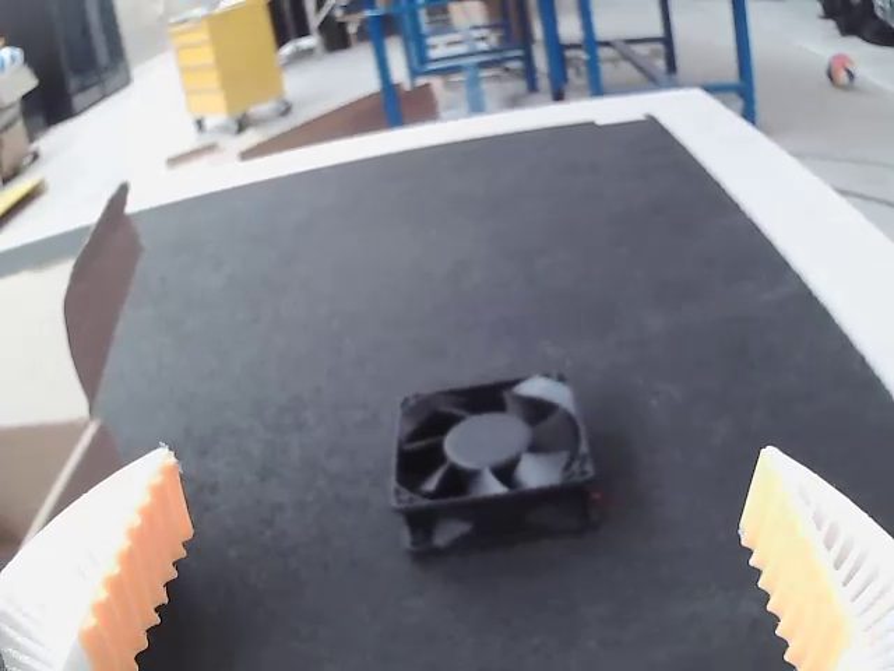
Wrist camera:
Operator: I'm about to grab the fan. How wide is it (centimeters)? Tell me briefly.
Robot: Just about 9.2 centimeters.
Operator: If I'm looking through this camera, how far away is the fan (centimeters)? Tell me briefly.
Robot: Depth: 35.9 centimeters.
